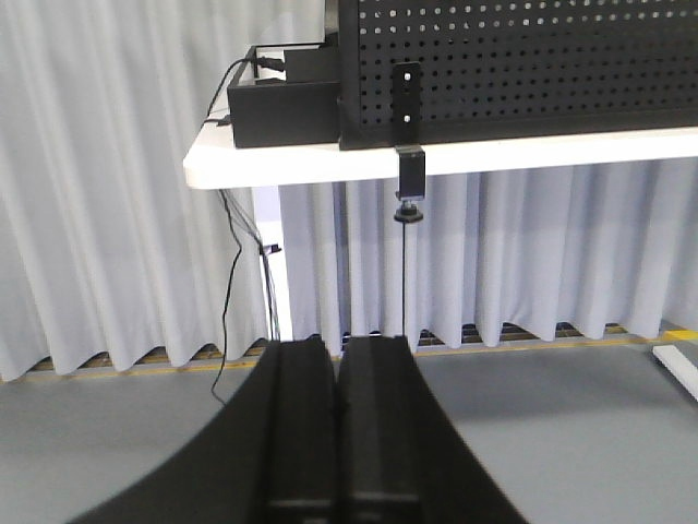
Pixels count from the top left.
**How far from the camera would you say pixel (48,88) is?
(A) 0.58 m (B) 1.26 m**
(B)

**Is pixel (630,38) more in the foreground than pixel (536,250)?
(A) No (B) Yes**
(B)

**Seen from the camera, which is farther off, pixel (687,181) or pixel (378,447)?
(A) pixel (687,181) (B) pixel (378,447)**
(A)

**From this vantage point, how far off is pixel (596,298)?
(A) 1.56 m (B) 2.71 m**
(A)

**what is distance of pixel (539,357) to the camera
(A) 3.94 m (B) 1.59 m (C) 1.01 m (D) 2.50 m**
(B)

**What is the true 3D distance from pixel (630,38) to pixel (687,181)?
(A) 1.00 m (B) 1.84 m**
(A)

